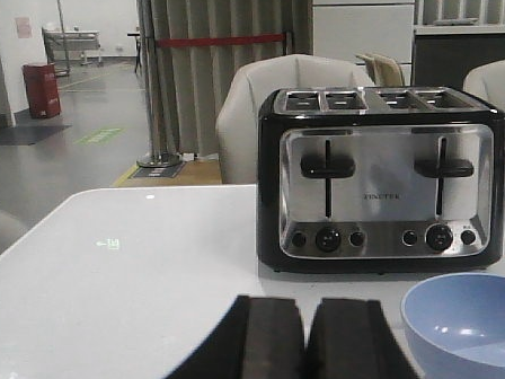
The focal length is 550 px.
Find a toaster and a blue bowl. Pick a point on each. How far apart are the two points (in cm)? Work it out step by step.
Toaster: pixel (381, 179), depth: about 56.3 cm
Blue bowl: pixel (492, 335), depth: about 46.0 cm
Offset in the image plane: about 15.6 cm
Depth offset = 56.3 - 46.0 = 10.3 cm
Straight-line distance = sqrt(offset in the image plane^2 + depth offset^2) = sqrt(15.6^2 + 10.3^2) = 18.7 cm
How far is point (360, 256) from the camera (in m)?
0.576
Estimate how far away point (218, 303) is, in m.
0.547
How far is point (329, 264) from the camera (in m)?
0.582
